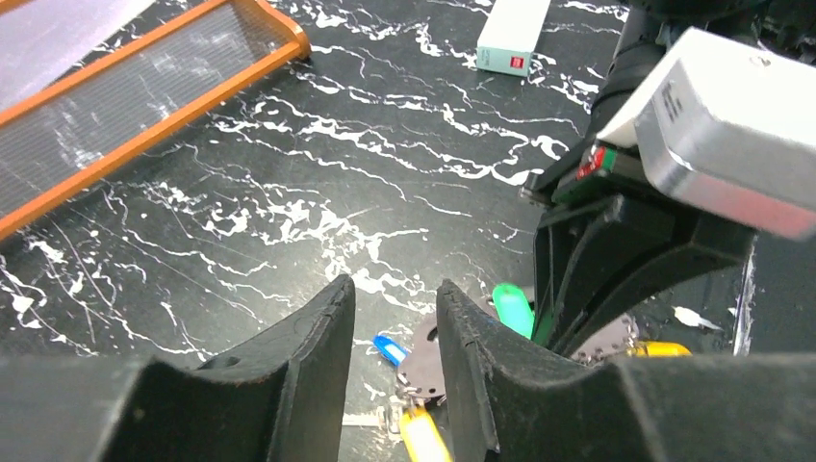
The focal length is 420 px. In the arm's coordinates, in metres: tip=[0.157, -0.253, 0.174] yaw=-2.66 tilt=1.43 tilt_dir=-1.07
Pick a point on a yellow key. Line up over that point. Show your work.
Yellow key: at (423, 445)
Going straight down, the gripper lands at: (418, 373)
Gap right in the picture ≈ 0.002 m
Gap up in the picture ≈ -0.040 m
Picture right, in the arm's axes = (cos(yaw), sin(yaw)) = (cos(-2.66), sin(-2.66)) = (-0.886, -0.463)
Picture up, in the arm's axes = (-sin(yaw), cos(yaw)) = (0.463, -0.886)
Move = gap right · picture right + gap up · picture up = 0.002 · (-0.886, -0.463) + (-0.040) · (0.463, -0.886) = (-0.020, 0.035) m
Goal = tip + move = (0.157, -0.253) + (-0.020, 0.035) = (0.137, -0.218) m
Distance to move = √((-0.020)² + 0.035²) = 0.040 m
Lined up already (within 0.02 m)? 0.040 ≥ 0.02, so no
